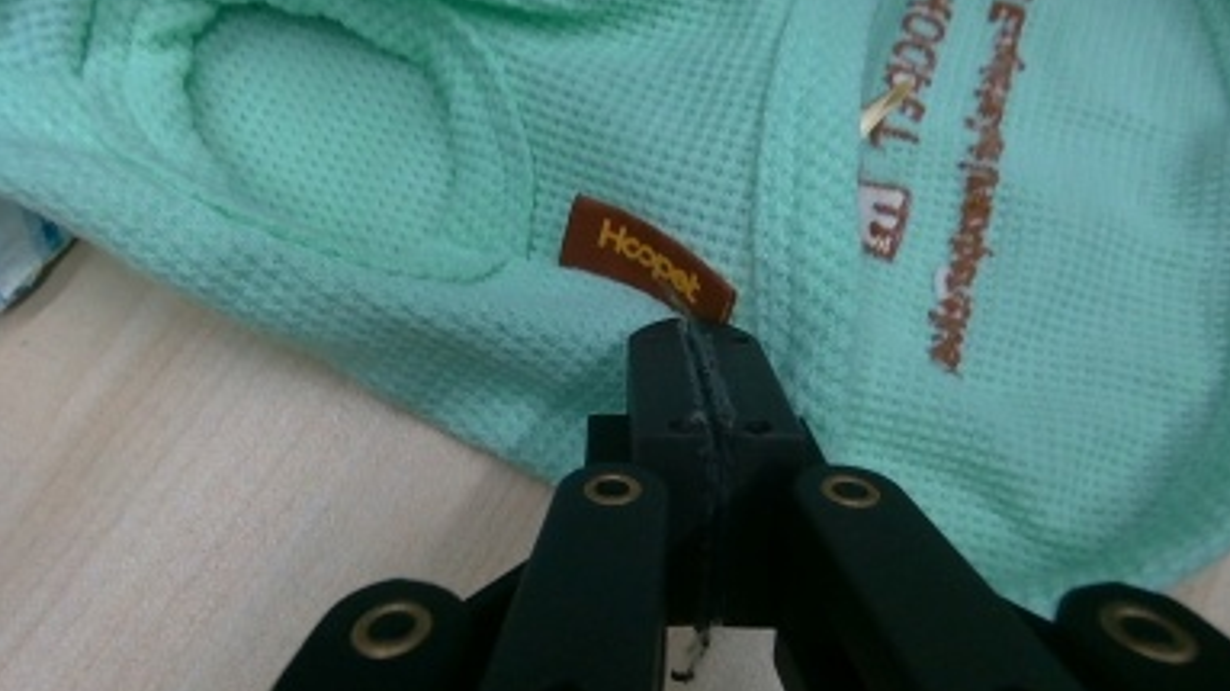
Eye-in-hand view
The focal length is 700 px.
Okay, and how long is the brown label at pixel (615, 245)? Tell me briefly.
Estimated 2.5 centimeters.
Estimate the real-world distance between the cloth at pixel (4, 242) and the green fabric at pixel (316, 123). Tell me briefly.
Around 5.9 centimeters.
